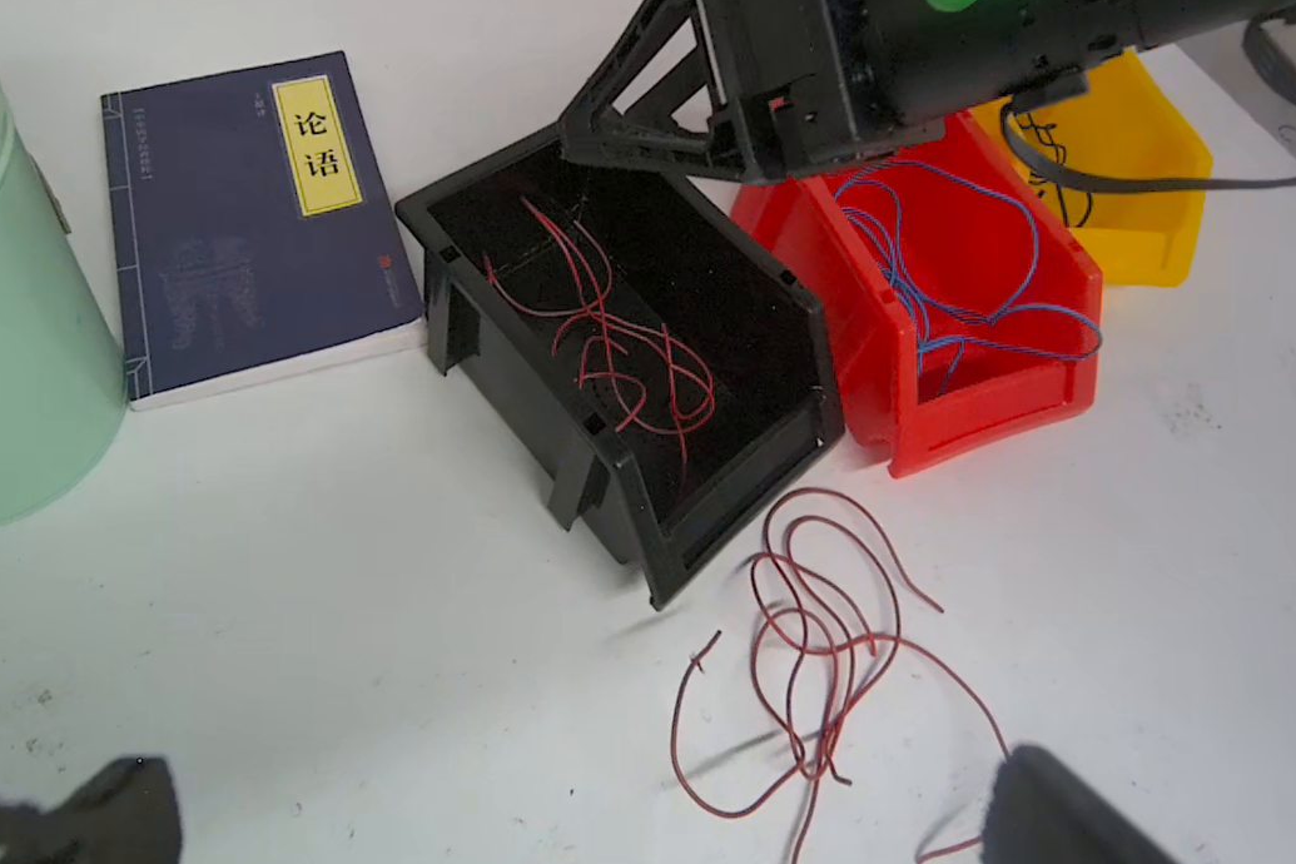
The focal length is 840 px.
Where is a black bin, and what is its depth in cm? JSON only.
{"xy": [701, 278], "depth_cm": 39.3}
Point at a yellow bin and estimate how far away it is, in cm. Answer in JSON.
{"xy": [1118, 132], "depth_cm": 50.7}
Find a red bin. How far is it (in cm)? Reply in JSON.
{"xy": [927, 408], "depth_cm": 37.3}
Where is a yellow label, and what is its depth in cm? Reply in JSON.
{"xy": [309, 112], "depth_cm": 46.1}
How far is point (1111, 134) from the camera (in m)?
0.512
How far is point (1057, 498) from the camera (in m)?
0.414
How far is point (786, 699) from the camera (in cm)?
32.6
